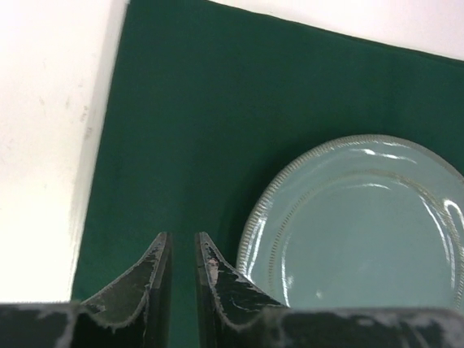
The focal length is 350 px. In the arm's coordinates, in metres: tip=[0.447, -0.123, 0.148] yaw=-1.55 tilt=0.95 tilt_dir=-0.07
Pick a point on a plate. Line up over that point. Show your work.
Plate: at (370, 236)
Going straight down, the gripper lands at: (166, 230)
Error right in the image ≈ 0.167 m
Error up in the image ≈ -0.007 m
Image right, in the arm's axes = (cos(yaw), sin(yaw)) = (cos(-1.55), sin(-1.55)) = (0.021, -1.000)
Image up, in the arm's axes = (-sin(yaw), cos(yaw)) = (1.000, 0.021)
Move = error right · image right + error up · image up = 0.167 · (0.021, -1.000) + (-0.007) · (1.000, 0.021) = (-0.003, -0.167) m
New position = tip + move = (0.447, -0.123) + (-0.003, -0.167) = (0.444, -0.290) m
Length of the move = √((-0.003)² + (-0.167)²) = 0.167 m
Already lined up (within 0.02 m)? 0.167 ≥ 0.02, so no
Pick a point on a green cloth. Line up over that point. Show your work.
Green cloth: at (243, 85)
Going straight down, the gripper lands at: (166, 230)
Error right in the image ≈ 0.062 m
Error up in the image ≈ 0.115 m
Image right, in the arm's axes = (cos(yaw), sin(yaw)) = (cos(-1.55), sin(-1.55)) = (0.021, -1.000)
Image up, in the arm's axes = (-sin(yaw), cos(yaw)) = (1.000, 0.021)
Move = error right · image right + error up · image up = 0.062 · (0.021, -1.000) + 0.115 · (1.000, 0.021) = (0.116, -0.060) m
New position = tip + move = (0.447, -0.123) + (0.116, -0.060) = (0.563, -0.183) m
Length of the move = √(0.116² + (-0.060)²) = 0.131 m
Already lined up (within 0.02 m)? 0.131 ≥ 0.02, so no
